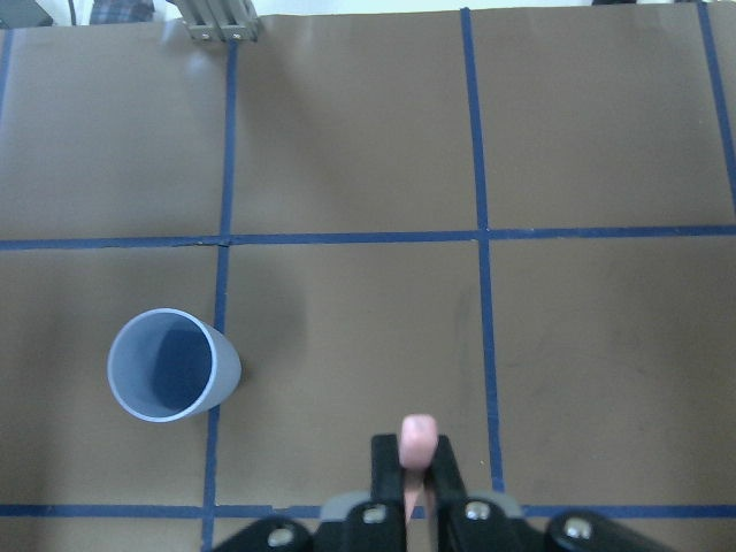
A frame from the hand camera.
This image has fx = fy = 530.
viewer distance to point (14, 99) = 21.6 inches
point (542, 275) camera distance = 19.1 inches
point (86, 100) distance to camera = 21.4 inches
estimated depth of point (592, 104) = 20.4 inches
